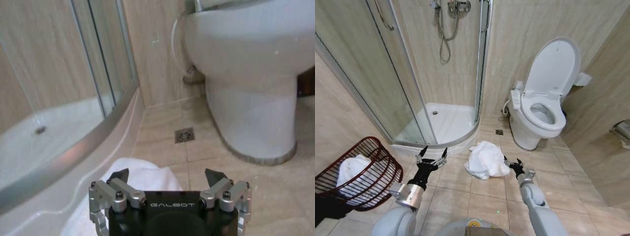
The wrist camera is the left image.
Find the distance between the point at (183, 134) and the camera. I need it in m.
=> About 0.853 metres.
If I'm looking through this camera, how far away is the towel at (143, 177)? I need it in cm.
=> About 44.5 centimetres.
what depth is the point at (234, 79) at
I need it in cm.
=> About 52.5 centimetres.
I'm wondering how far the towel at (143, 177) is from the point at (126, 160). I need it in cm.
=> About 10.9 centimetres.
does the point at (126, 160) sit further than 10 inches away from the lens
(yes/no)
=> Yes.
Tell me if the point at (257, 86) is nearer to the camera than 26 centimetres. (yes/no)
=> No.
